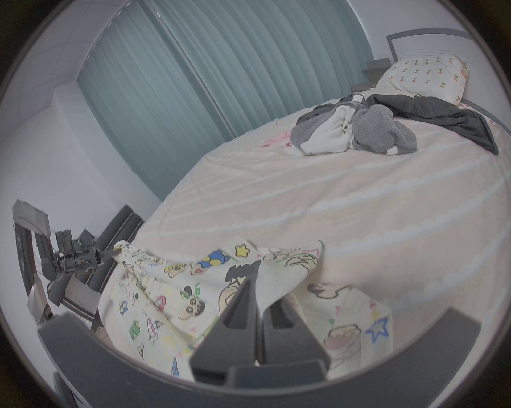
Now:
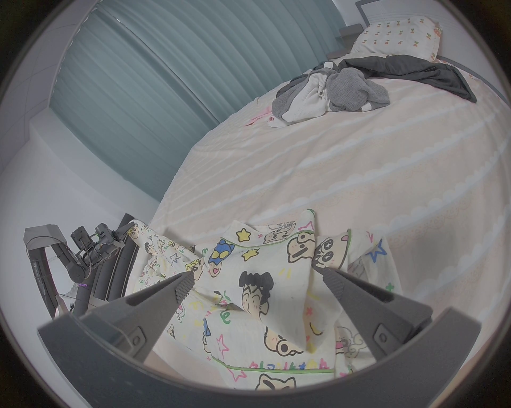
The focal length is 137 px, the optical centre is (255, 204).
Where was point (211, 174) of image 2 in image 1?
[215, 191]
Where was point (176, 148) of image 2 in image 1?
[188, 153]
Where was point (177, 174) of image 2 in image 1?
[183, 179]
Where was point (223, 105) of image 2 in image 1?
[242, 119]
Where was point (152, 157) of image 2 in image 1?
[163, 156]
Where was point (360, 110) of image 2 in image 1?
[385, 153]
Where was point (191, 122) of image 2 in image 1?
[208, 130]
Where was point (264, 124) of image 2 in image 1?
[280, 149]
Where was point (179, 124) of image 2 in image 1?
[196, 129]
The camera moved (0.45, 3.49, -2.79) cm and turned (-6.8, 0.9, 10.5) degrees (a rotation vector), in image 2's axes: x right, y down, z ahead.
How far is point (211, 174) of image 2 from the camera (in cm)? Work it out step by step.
Match in image 1: (215, 191)
Lens distortion: small
Without the rotation = (215, 191) rotated by (6.8, -0.9, -10.5) degrees = (209, 182)
Disparity in y = 182 - 174 = 8 px, too small to triangulate
Depth: about 47.8 cm
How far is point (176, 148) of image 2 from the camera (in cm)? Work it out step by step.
Match in image 1: (188, 153)
Lens distortion: too large to triangulate
Depth: about 146.4 cm
